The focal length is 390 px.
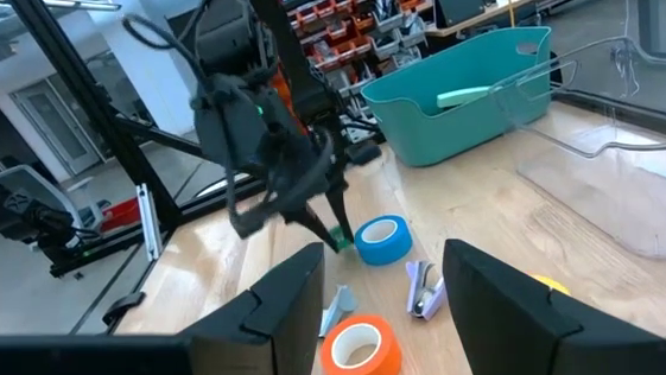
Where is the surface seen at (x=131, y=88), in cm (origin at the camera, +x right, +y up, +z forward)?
(-262.1, 128.9, 508.4)

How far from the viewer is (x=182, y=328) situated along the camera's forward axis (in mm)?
468

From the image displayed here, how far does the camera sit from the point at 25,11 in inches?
24.30

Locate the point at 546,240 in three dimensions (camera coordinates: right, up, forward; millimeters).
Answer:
(202, -50, 354)

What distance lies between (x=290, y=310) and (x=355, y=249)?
0.405 metres

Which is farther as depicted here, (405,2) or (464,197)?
(405,2)

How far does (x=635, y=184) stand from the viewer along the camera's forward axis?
37.0cm

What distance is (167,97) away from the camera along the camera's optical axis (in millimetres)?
5165

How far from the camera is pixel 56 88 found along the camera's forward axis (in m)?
4.857

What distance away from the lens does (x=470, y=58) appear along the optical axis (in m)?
0.685

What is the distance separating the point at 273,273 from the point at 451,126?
20.19 inches

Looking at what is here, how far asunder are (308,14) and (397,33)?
0.550 metres

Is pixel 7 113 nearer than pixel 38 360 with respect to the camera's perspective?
No

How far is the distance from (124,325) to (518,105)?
24.87 inches

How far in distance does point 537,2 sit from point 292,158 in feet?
7.953

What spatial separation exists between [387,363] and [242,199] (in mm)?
545

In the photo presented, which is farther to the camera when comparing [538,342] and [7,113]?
[7,113]

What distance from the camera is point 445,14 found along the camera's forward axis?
2222 mm

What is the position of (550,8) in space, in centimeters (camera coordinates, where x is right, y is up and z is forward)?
(237.0, 194.8, 409.5)

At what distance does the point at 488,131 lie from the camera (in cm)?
56.4

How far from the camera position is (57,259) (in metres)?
0.791

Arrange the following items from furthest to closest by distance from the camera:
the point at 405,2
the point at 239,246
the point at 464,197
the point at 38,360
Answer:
1. the point at 405,2
2. the point at 239,246
3. the point at 464,197
4. the point at 38,360

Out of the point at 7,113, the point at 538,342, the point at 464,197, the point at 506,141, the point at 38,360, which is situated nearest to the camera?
the point at 38,360
